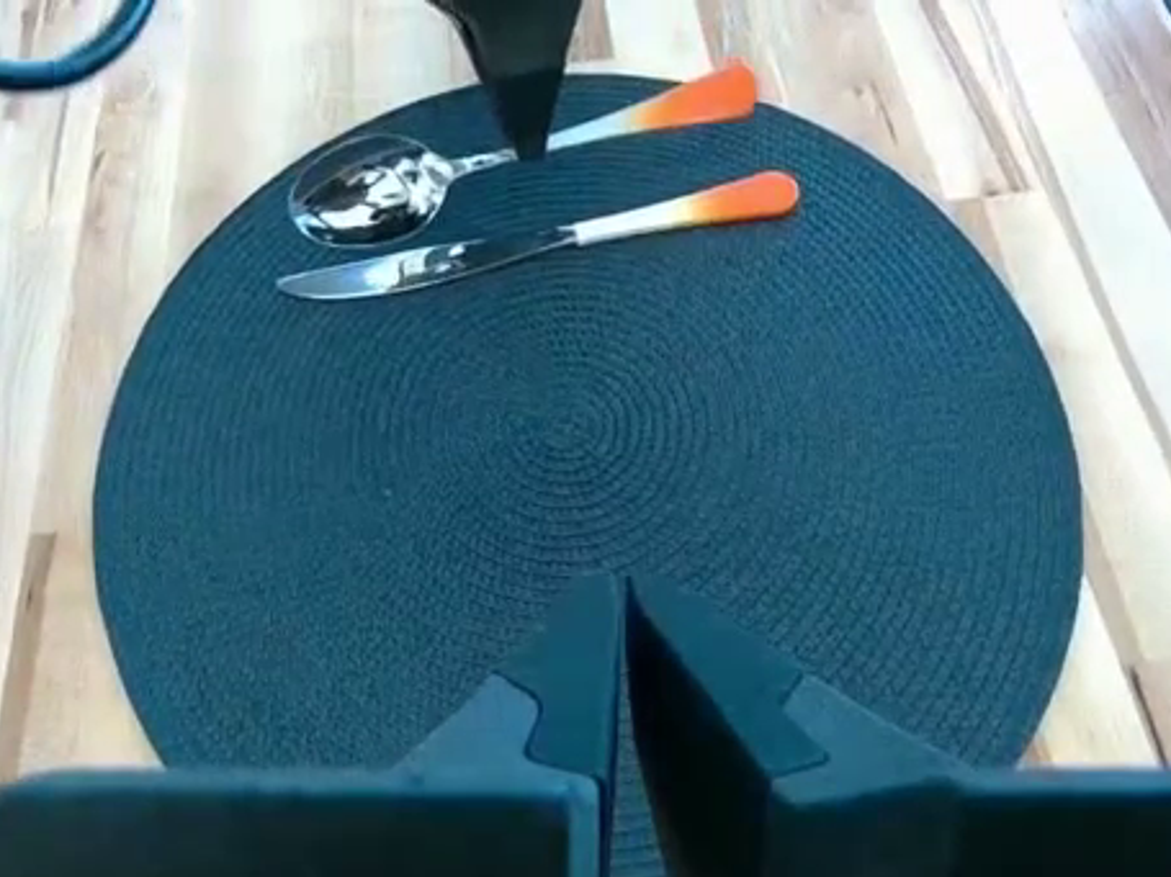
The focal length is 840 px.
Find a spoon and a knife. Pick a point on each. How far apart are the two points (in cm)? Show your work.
Spoon: pixel (369, 194), depth ≈ 38.5 cm
Knife: pixel (757, 196), depth ≈ 37.0 cm
Offset in the image plane ≈ 17.6 cm
Depth offset = 38.5 - 37.0 = 1.5 cm
Total distance = √(offset in the image plane² + depth offset²) = √(17.6² + 1.5²) = 17.7 cm
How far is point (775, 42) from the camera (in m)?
0.41
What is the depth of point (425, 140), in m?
0.40
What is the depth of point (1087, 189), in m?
0.36
